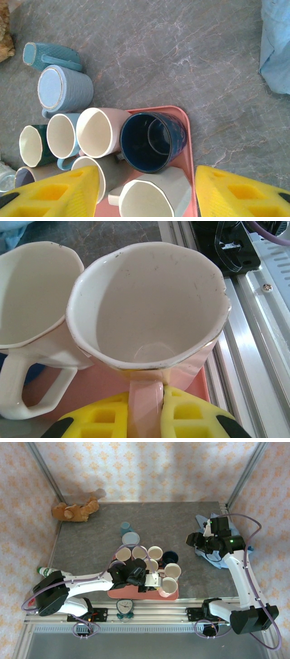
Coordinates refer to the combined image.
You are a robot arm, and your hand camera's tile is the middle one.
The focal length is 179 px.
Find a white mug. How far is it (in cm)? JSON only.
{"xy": [31, 293], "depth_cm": 13.7}
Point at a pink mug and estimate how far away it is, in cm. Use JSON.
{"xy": [149, 302], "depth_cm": 13.0}
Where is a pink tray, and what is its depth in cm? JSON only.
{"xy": [102, 381], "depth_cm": 19.5}
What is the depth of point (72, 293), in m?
0.088
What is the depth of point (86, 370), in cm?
20.3
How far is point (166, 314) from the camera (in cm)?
13.2
